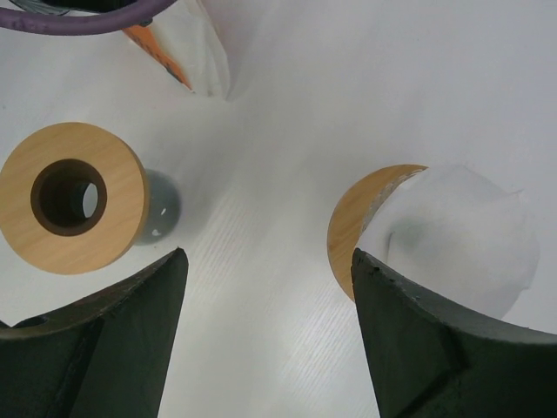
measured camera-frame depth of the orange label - 357 millimeters
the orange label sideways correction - 139 millimeters left
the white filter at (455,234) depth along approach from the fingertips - 29 millimeters
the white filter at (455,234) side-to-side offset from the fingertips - 100 millimeters right
